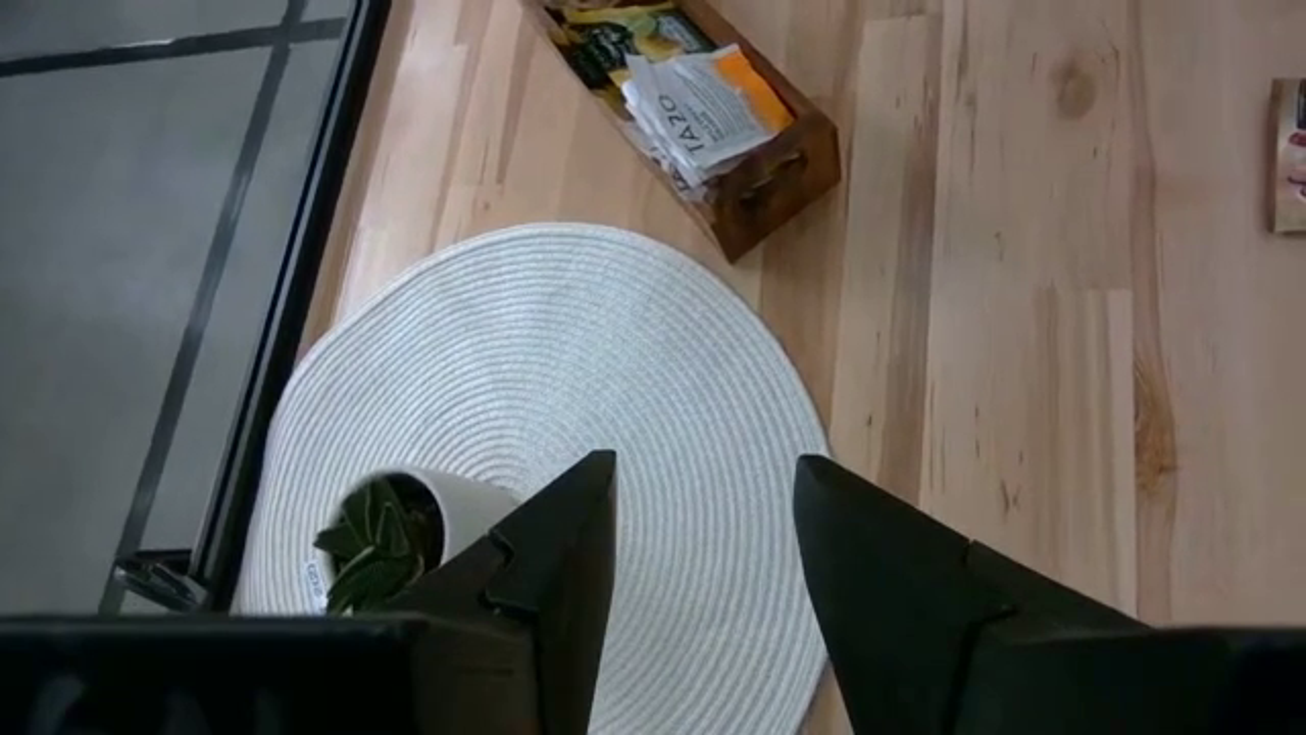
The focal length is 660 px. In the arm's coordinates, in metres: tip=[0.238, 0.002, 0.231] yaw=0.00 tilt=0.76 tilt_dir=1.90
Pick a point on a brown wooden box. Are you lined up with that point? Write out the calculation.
Brown wooden box: at (782, 176)
Going straight down, the gripper lands at: (821, 574)
Offset right in the picture ≈ 0.000 m
Offset up in the picture ≈ 0.188 m
Picture right, in the arm's axes = (cos(yaw), sin(yaw)) = (cos(0.00), sin(0.00)) = (1.000, 0.000)
Picture up, in the arm's axes = (-sin(yaw), cos(yaw)) = (0.000, 1.000)
Move = offset right × picture right + offset up × picture up = 0.000 × (1.000, 0.000) + 0.188 × (0.000, 1.000) = (0.000, 0.188) m
Goal = tip + move = (0.238, 0.002) + (0.000, 0.188) = (0.238, 0.190) m
Length of the move = √(0.000² + 0.188²) = 0.188 m
Lined up (within 0.02 m)? 0.188 ≥ 0.02, so no
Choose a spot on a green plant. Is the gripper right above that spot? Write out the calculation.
Green plant: at (374, 542)
Going straight down, the gripper lands at: (821, 574)
Offset right in the picture ≈ -0.192 m
Offset up in the picture ≈ 0.012 m
Picture right, in the arm's axes = (cos(yaw), sin(yaw)) = (cos(0.00), sin(0.00)) = (1.000, 0.000)
Picture up, in the arm's axes = (-sin(yaw), cos(yaw)) = (0.000, 1.000)
Move = offset right × picture right + offset up × picture up = -0.192 × (1.000, 0.000) + 0.012 × (0.000, 1.000) = (-0.192, 0.012) m
Goal = tip + move = (0.238, 0.002) + (-0.192, 0.012) = (0.046, 0.014) m
Length of the move = √((-0.192)² + 0.012²) = 0.192 m
Lined up (within 0.02 m)? 0.192 ≥ 0.02, so no
